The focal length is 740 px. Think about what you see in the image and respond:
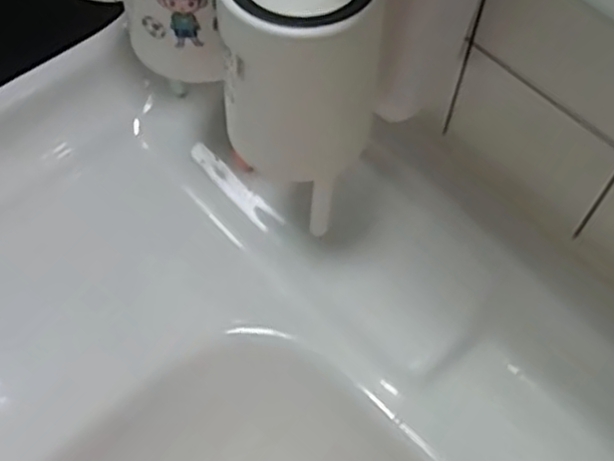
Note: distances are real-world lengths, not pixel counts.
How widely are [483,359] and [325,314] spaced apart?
0.108m

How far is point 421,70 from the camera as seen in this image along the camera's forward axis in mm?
362

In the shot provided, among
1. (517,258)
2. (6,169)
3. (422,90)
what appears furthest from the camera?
(6,169)

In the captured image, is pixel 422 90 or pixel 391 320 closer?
pixel 422 90

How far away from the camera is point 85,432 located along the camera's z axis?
48.6cm

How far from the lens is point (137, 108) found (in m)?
0.547

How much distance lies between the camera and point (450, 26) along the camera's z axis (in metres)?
0.345

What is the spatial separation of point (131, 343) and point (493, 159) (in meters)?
0.271

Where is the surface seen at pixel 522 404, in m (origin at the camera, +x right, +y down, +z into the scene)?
(0.138, 0.111, 0.479)

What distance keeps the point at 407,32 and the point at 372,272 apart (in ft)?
0.684

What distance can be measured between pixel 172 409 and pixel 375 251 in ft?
0.556

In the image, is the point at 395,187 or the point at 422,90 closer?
the point at 422,90

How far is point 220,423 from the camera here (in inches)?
20.13

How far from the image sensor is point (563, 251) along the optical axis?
1.494 feet

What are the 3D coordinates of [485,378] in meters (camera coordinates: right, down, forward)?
(0.116, 0.095, 0.484)

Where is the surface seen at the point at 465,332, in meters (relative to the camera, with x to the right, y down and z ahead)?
(0.103, 0.066, 0.484)

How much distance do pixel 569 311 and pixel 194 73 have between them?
269 millimetres

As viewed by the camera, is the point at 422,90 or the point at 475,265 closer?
the point at 422,90

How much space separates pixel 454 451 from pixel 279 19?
1.095 ft

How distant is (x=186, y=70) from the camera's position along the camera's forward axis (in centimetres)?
37.7

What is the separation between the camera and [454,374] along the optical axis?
49.0 centimetres

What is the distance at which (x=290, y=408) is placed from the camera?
51.4 centimetres

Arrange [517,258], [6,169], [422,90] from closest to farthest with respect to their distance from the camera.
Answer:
[422,90], [517,258], [6,169]
